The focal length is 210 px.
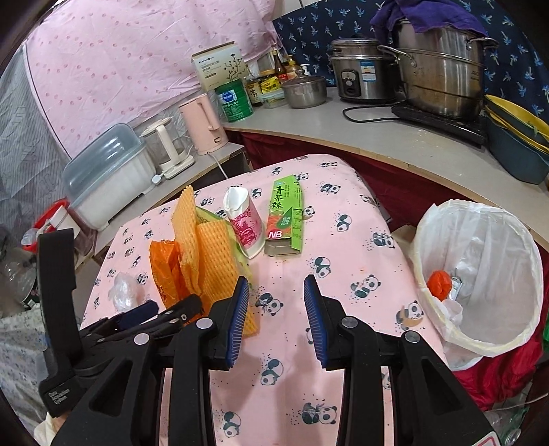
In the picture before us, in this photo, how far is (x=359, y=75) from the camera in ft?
1.754

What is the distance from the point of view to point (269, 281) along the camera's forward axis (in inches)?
11.15

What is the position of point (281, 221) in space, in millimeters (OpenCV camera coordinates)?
(9, -14, 328)

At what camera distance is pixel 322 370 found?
0.183 meters

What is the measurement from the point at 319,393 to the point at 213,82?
100.6 centimetres

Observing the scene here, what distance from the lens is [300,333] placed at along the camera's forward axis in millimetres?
221

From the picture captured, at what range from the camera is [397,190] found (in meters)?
0.502

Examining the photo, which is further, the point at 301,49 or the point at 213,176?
the point at 301,49

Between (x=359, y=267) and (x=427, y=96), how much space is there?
49.1 centimetres

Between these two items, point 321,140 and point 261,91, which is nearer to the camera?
point 321,140

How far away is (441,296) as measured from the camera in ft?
0.897

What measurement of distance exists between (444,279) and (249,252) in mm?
335

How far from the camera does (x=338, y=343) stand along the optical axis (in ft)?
0.230

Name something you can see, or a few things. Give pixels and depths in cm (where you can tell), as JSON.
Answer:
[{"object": "white-lined trash bin", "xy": [480, 274]}, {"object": "plastic container", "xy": [110, 172], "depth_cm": 57.2}, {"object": "pink kettle", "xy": [206, 124], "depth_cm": 72.9}, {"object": "counter", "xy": [395, 144], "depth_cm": 38.8}, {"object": "green box", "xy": [287, 214], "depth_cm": 33.7}, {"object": "pink paper cup", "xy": [242, 223], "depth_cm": 28.8}]

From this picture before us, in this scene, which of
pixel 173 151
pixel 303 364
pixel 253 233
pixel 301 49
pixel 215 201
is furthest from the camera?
pixel 301 49

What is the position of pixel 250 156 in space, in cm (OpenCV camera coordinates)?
(-11.7, -34.0, 93.9)

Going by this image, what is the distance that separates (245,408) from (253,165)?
3.044ft

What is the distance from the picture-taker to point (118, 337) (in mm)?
87
